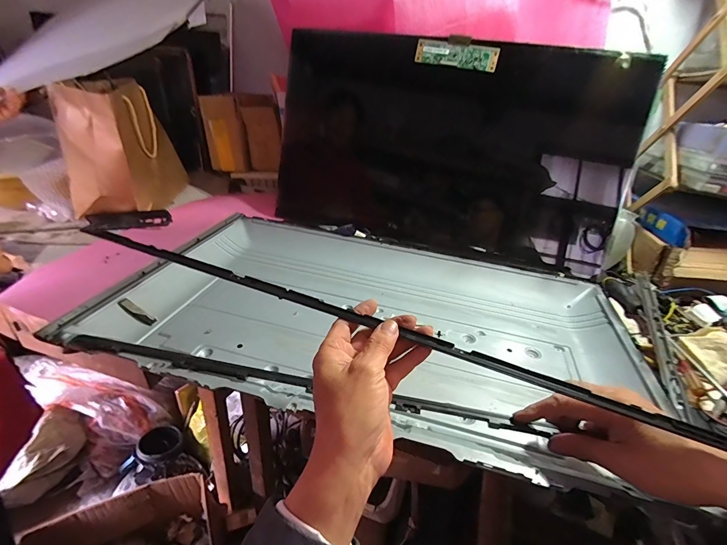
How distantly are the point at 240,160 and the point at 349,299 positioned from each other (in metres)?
0.577

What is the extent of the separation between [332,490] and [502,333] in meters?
0.387

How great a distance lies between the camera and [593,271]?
2.201m

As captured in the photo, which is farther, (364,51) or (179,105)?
(364,51)

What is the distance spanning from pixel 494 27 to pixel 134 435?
4.535 feet

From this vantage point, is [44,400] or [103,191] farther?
[44,400]

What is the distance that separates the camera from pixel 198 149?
995 mm

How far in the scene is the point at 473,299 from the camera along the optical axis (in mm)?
613

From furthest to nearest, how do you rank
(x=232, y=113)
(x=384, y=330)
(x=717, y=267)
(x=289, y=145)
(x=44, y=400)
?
(x=289, y=145) > (x=44, y=400) > (x=232, y=113) > (x=717, y=267) > (x=384, y=330)

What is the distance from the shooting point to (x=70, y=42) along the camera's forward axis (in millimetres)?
1038

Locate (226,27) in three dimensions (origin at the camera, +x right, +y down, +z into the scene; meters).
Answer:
(-0.379, -0.676, 0.972)

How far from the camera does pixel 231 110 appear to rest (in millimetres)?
874

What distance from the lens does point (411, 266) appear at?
655 millimetres

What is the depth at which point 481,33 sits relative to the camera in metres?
0.704

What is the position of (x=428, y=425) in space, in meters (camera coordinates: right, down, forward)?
(0.072, 0.170, 0.391)

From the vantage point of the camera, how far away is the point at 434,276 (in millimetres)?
644

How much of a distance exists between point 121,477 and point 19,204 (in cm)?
80.4

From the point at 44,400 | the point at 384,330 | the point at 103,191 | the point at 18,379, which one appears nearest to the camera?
the point at 384,330

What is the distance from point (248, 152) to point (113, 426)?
2.854 ft

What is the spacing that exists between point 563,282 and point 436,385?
354 millimetres

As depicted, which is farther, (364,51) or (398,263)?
(364,51)

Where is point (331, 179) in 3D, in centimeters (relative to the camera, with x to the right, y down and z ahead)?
(-12.8, -37.9, 143.3)

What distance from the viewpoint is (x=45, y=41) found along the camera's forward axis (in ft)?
3.442
